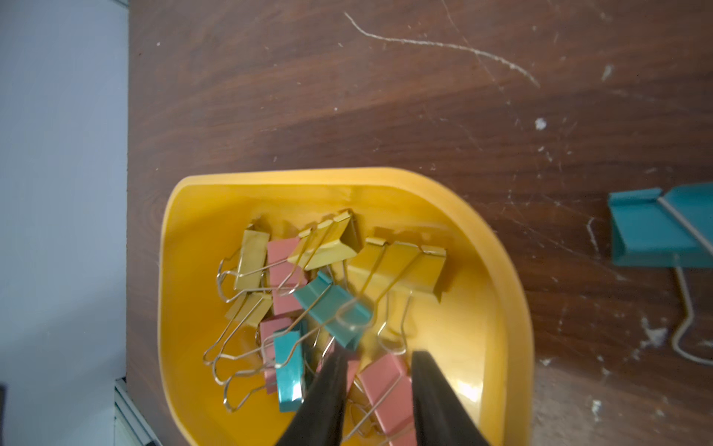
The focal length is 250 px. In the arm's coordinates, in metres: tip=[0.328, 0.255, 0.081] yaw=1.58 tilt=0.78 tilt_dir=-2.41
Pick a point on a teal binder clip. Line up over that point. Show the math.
Teal binder clip: pixel (662, 226)
Going straight down, the gripper lands at: (423, 327)
Offset right in the picture ~ 0.093 m
Offset up in the picture ~ 0.050 m
Picture right, in the arm's axes = (cos(yaw), sin(yaw)) = (cos(1.58), sin(1.58)) = (-0.009, 1.000)
Picture up, in the arm's axes = (-sin(yaw), cos(yaw)) = (-1.000, -0.009)
Move = offset right * picture right + offset up * picture up = 0.093 * (-0.009, 1.000) + 0.050 * (-1.000, -0.009) = (-0.051, 0.093) m
New position = tip + move = (0.328, 0.255) + (-0.051, 0.093) = (0.277, 0.348) m
Distance to move = sqrt((-0.051)**2 + 0.093**2) = 0.106 m
Lined up already (within 0.02 m)? 0.106 >= 0.02, so no
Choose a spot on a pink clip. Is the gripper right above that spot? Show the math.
Pink clip: pixel (280, 248)
Going straight down, the gripper lands at: (423, 327)
Offset right in the picture ~ -0.111 m
Offset up in the picture ~ 0.042 m
Picture right, in the arm's axes = (cos(yaw), sin(yaw)) = (cos(1.58), sin(1.58)) = (-0.009, 1.000)
Picture up, in the arm's axes = (-sin(yaw), cos(yaw)) = (-1.000, -0.009)
Move = offset right * picture right + offset up * picture up = -0.111 * (-0.009, 1.000) + 0.042 * (-1.000, -0.009) = (-0.041, -0.111) m
New position = tip + move = (0.328, 0.255) + (-0.041, -0.111) = (0.287, 0.144) m
Distance to move = sqrt((-0.041)**2 + (-0.111)**2) = 0.118 m
Lined up (within 0.02 m)? 0.118 >= 0.02, so no
